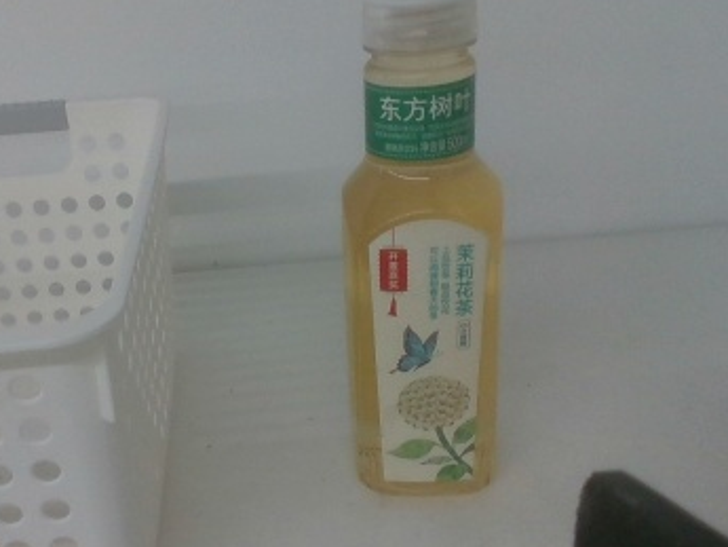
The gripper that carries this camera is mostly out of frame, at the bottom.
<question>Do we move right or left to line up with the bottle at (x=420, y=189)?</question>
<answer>For the bottle at (x=420, y=189), it's right.</answer>
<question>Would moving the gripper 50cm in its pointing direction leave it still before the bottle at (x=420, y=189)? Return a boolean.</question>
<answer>False</answer>
